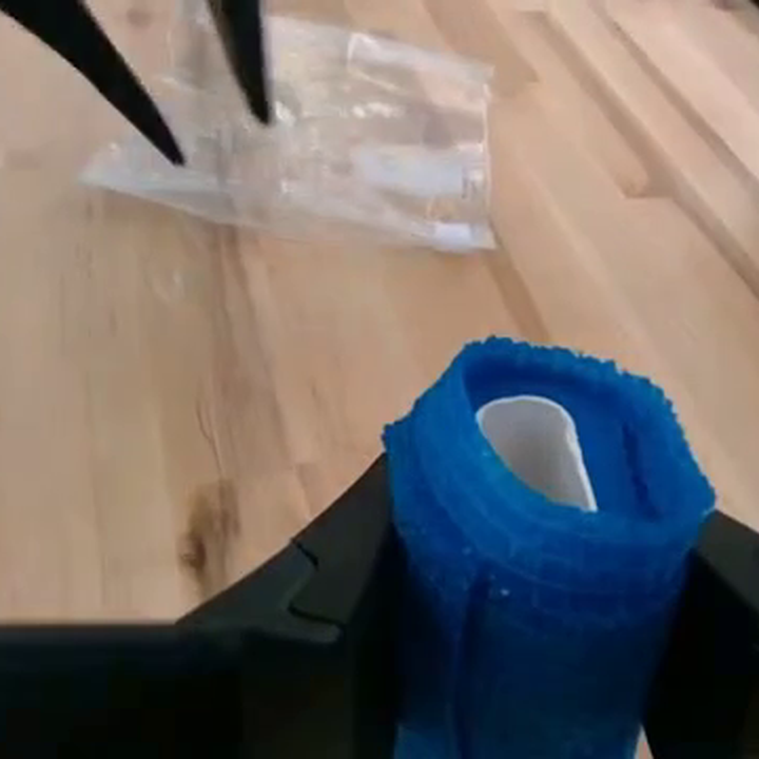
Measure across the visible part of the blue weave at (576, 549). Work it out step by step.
Physical size ≈ 3.1 cm
Edge pixels: (405, 549), (690, 549)
Size in the image = 690 - 405 = 285 px
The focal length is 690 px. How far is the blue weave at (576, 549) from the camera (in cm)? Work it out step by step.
Distance from the camera = focal length × physical size / size in the image = 690 × 3.1 / 285 = 7.5 cm
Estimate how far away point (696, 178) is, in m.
0.356
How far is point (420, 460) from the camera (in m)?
0.079
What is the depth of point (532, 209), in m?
0.315
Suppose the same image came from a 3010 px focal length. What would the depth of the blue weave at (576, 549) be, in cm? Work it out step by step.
Distance from the camera = focal length × physical size / size in the image = 3010 × 3.1 / 285 = 32.7 cm
